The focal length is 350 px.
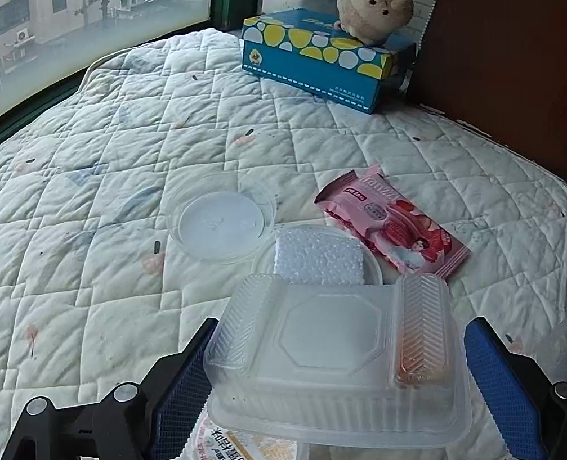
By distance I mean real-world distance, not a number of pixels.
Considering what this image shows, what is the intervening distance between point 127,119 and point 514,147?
55.0 cm

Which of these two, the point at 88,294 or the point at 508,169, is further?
the point at 508,169

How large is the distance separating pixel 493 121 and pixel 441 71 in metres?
0.108

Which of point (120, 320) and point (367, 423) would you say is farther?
point (120, 320)

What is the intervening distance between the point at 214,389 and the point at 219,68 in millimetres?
520

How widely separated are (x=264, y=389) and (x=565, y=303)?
1.085 ft

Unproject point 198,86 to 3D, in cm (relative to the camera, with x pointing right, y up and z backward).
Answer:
(-13.0, 20.6, -46.7)

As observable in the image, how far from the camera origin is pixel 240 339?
0.108 m

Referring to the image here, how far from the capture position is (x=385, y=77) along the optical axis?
395mm

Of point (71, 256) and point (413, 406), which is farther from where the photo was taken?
point (71, 256)

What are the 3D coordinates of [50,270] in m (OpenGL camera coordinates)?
(-0.208, -0.034, -0.255)

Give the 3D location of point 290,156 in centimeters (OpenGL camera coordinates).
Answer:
(0.7, 7.8, -36.7)

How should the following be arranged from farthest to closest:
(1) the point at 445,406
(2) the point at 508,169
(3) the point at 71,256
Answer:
(2) the point at 508,169
(3) the point at 71,256
(1) the point at 445,406

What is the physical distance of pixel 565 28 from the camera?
27.4 cm

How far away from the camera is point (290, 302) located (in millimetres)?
120

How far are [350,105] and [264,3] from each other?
0.676 m

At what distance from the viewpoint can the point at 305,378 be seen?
93 mm

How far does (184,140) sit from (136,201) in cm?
10.2

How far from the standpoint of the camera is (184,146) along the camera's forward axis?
0.369 meters

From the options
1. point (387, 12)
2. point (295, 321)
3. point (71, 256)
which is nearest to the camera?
point (295, 321)

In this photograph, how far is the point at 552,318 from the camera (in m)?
0.238

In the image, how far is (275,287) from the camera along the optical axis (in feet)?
0.417

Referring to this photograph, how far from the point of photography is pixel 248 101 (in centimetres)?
44.3
